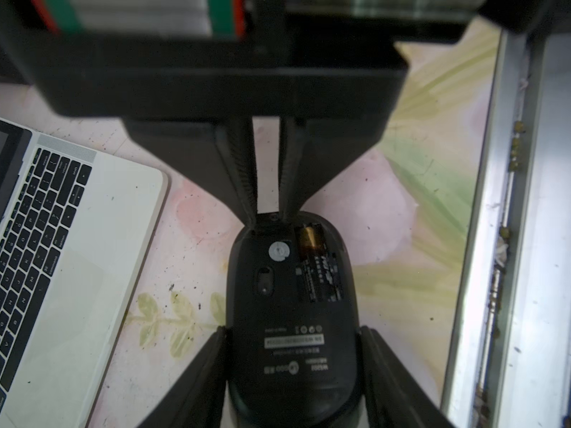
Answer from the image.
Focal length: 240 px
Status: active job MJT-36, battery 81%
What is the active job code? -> MJT-36
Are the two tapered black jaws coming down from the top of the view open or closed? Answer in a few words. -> Nearly closed, small gap
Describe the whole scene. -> A black computer mouse lies upside down with its battery compartment exposed, and black gripper parts are close around it. Part of a silver laptop with black keys is on the left, on a surface with a faded floral pattern. A metallic track with debris in it runs along the right side.
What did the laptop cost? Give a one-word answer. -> Unknown
Measure point 406,390 to the spot seen at 270,218, straight line. I need it in inches. Roughly is fine. -> roughly 3in
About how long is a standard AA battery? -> A standard AA battery is about 5 centimetres long.
